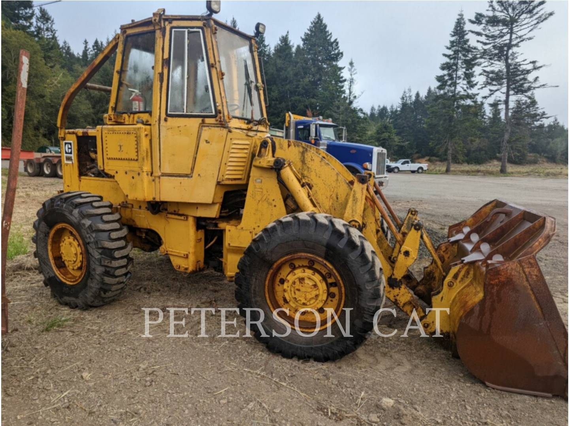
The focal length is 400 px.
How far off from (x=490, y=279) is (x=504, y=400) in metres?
0.82

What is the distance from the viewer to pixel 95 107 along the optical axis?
43500 millimetres

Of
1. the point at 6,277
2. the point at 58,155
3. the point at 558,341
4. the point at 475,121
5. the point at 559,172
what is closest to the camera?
the point at 558,341

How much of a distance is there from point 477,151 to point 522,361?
5315cm

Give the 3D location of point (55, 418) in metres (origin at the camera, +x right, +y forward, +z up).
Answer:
(-1.47, 2.55, -1.32)

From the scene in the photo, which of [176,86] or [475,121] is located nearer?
[176,86]

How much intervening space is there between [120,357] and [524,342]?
3079 mm

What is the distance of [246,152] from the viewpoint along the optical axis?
3998mm

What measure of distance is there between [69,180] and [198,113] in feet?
7.46

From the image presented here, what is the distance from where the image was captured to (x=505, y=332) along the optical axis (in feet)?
9.17

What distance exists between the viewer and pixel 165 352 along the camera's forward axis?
3.37 m

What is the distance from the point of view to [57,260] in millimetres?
4441

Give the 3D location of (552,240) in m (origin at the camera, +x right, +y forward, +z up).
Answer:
(5.27, 7.79, -0.54)

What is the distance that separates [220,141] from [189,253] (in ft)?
4.02

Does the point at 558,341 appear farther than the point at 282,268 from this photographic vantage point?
No

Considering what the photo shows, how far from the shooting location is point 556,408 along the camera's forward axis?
8.66 ft

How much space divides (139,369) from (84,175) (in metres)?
2.86

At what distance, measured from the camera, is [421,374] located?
3049 mm

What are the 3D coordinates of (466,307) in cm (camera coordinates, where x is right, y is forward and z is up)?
(136, 296, -70)

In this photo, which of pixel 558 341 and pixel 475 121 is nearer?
pixel 558 341

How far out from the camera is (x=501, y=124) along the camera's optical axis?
50.2 metres

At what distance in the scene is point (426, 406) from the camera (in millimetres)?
2672

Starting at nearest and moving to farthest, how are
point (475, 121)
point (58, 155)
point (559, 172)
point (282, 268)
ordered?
point (282, 268) < point (58, 155) < point (559, 172) < point (475, 121)
